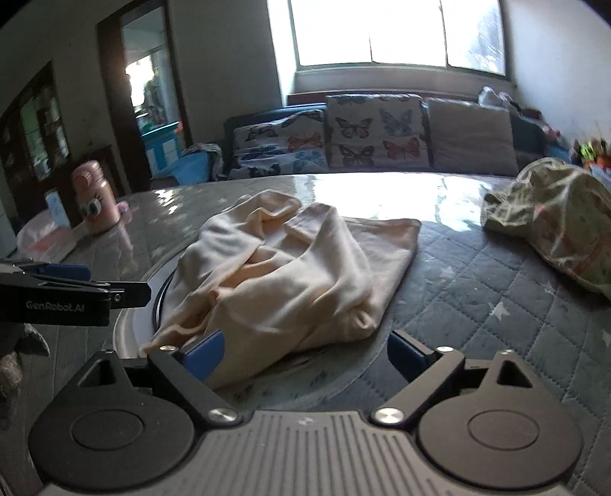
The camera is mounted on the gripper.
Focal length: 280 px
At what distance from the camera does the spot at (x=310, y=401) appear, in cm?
18.6 cm
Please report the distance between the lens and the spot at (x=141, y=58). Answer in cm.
275.2 cm
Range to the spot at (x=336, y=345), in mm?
226 mm
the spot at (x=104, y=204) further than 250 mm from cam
yes
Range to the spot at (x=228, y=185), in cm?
58.7 cm
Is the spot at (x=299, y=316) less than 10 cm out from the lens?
no
